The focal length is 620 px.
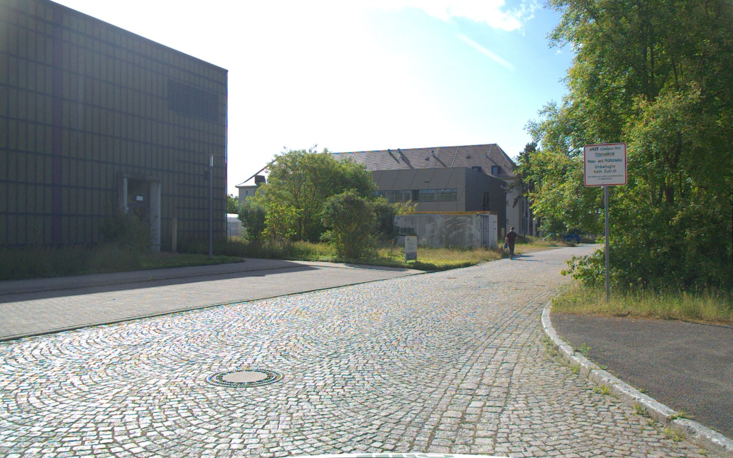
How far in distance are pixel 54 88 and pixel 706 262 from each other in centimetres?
2493

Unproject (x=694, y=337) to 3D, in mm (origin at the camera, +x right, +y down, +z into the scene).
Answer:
(4314, 1431, 8250)

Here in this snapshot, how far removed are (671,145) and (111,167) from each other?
953 inches

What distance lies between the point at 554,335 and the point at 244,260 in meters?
19.0

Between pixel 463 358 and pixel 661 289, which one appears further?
pixel 661 289

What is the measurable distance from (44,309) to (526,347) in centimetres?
855

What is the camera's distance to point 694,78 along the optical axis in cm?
1196

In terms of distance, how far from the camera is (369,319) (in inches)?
406

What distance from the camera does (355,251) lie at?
93.8 ft

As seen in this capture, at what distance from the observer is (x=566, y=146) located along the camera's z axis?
1582cm

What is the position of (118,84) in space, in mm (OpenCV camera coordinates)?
(-11960, -6316, 28976)

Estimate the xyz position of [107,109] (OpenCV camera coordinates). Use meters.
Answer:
(-12.18, -5.07, 28.29)

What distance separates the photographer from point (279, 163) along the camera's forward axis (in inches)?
1675

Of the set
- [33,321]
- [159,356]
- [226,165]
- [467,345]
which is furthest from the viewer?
[226,165]

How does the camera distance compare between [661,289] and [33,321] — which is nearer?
[33,321]

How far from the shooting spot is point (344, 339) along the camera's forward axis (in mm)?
8456

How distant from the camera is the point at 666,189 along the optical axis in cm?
1399

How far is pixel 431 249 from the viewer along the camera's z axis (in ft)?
125

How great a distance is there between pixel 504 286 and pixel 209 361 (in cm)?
1151

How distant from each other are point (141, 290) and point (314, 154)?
29.2 metres

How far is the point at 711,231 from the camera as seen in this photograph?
37.8 feet

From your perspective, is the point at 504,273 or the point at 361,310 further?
the point at 504,273

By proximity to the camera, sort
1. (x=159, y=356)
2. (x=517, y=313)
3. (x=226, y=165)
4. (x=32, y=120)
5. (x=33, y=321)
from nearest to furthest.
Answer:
1. (x=159, y=356)
2. (x=33, y=321)
3. (x=517, y=313)
4. (x=32, y=120)
5. (x=226, y=165)
